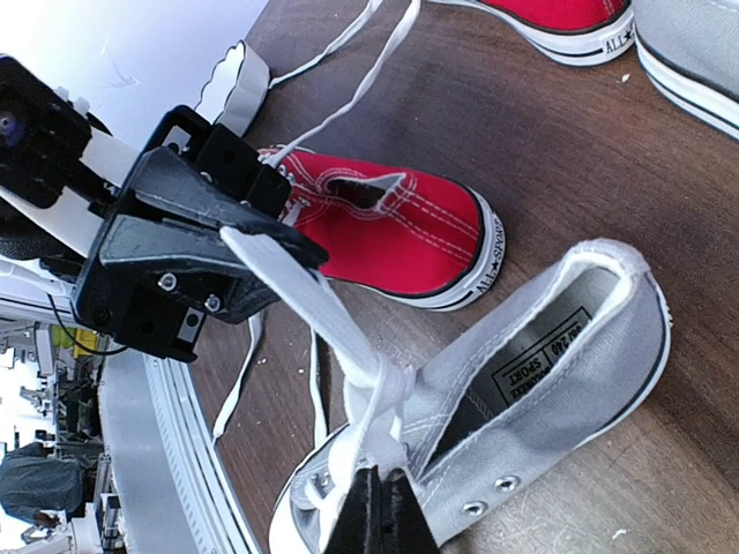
Question: Of the spot at pixel <460, 379> and the spot at pixel <455, 47>, which sits deeper in the scene?
Answer: spot at pixel <455, 47>

Question: Less than 10cm between the lens and the spot at pixel <305, 142>?
Answer: nope

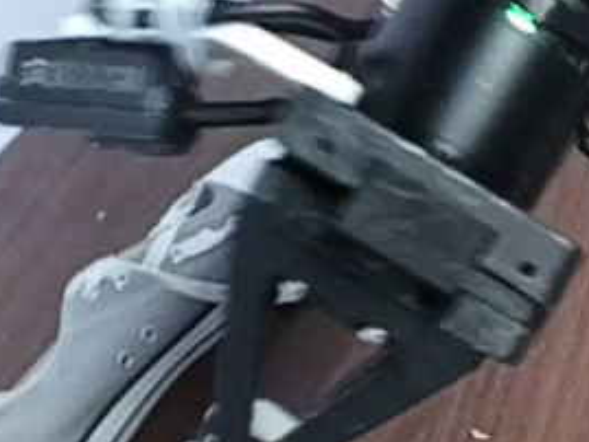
Question: Of the spot at pixel <22, 86> and the spot at pixel <180, 171>, which sits deeper in the scene?
Answer: spot at pixel <180, 171>

Question: Less than 40cm between the lens and the spot at pixel <338, 200>?
Answer: yep

